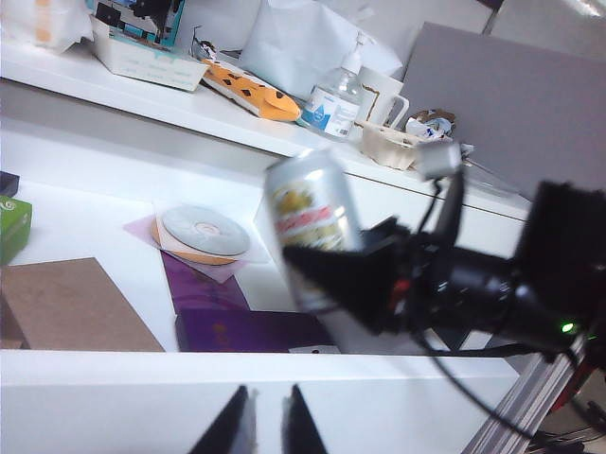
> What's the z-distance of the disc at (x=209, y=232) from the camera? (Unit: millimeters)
577 millimeters.
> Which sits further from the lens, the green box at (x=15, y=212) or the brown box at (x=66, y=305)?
The green box.
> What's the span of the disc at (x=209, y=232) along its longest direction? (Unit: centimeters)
11.4 centimeters.
